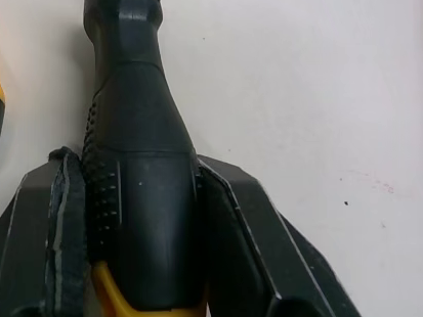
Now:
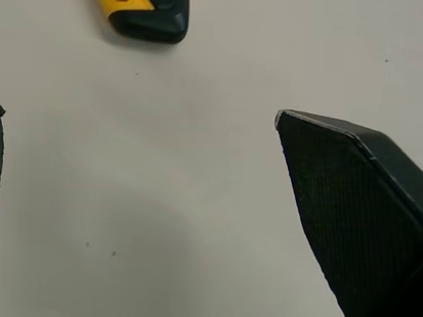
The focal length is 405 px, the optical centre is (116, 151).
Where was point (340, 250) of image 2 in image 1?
on the gripper
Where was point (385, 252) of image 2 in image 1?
on the gripper
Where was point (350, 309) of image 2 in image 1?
on the gripper
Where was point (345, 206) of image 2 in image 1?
on the gripper
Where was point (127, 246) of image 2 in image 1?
out of view
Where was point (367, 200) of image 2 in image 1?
on the gripper
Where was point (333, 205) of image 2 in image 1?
on the gripper
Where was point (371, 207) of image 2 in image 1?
on the gripper
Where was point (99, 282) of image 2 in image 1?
out of view
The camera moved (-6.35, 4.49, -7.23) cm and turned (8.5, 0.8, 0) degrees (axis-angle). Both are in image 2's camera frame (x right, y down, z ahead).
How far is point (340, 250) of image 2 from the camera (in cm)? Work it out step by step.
Match in image 1: it moves with the camera, so can't triangulate
Depth ≈ 7.3 cm
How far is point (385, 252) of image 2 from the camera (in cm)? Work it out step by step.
Match in image 1: it moves with the camera, so can't triangulate
Depth ≈ 6.1 cm
